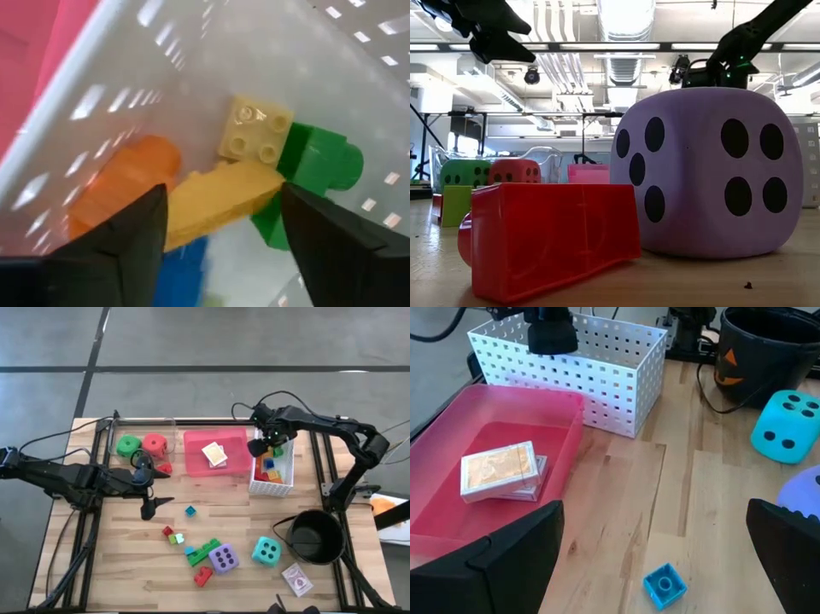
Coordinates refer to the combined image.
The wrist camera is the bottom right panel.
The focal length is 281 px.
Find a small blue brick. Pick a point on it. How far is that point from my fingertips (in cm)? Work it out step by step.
Where the fingertips would meet: pixel (658, 510), depth: about 11.0 cm
Small blue brick: pixel (664, 584), depth: about 28.5 cm
Ahead = object depth - fingertip depth = 28.5 - 11.0 = 17.5 cm
Right of the fingertips: about 2.3 cm
Down from the fingertips: about 10.7 cm
Total distance = sqrt(ahead^2 + right^2 + down^2) = sqrt(17.5^2 + 2.3^2 + 10.7^2) = 20.6 cm
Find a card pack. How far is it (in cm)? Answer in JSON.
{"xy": [500, 472], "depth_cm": 34.7}
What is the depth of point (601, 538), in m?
0.34
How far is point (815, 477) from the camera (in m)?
0.30
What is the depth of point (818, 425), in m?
0.37
